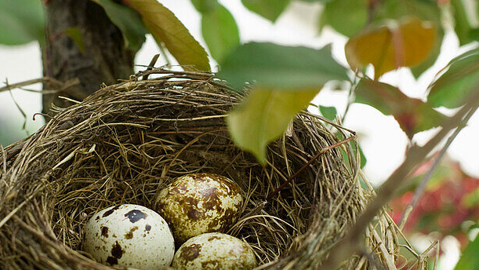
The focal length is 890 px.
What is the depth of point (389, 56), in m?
0.30
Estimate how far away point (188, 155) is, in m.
0.35
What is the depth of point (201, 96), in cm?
32.9
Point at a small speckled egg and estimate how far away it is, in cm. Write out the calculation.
Pixel: (130, 238)
Edge pixels: (85, 226), (173, 249)
Size in pixels = sqrt((173 - 85)^2 + (249 - 226)^2) = 91 px
Real size ≈ 3.1 cm
Depth = focal length * real size / size in pixels = 890 * 3.1 / 91 = 30.3 cm
